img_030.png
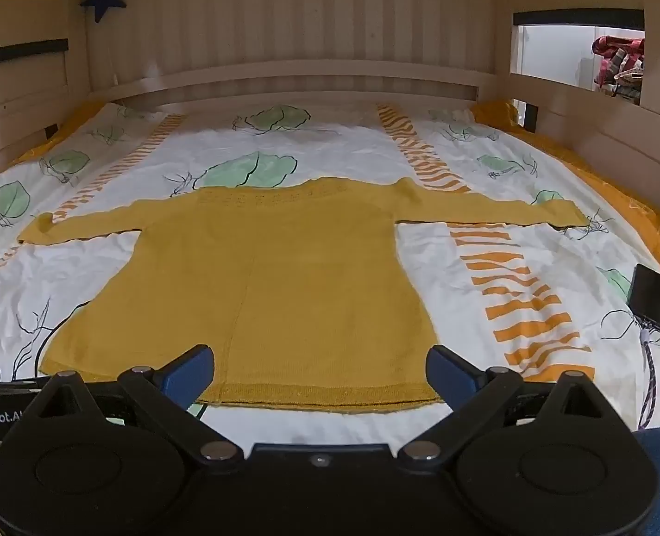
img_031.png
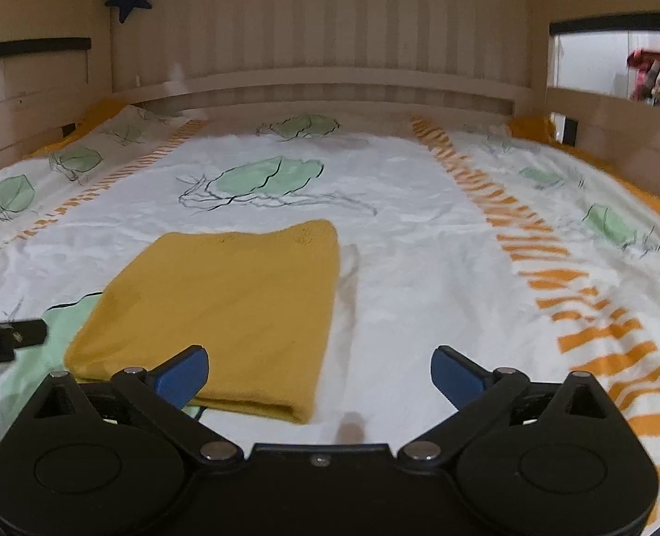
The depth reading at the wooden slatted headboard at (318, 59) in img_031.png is 120.7 cm.
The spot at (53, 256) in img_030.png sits 46.0 cm from the camera.
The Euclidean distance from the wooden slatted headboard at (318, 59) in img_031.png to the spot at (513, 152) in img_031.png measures 84.1 cm.
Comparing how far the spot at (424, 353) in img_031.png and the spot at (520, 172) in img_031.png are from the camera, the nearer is the spot at (424, 353) in img_031.png.
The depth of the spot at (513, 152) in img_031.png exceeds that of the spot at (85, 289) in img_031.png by 50.0 cm.
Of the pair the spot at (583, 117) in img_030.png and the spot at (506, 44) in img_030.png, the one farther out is the spot at (506, 44) in img_030.png.
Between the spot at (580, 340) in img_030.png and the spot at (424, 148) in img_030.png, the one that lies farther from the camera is the spot at (424, 148) in img_030.png.
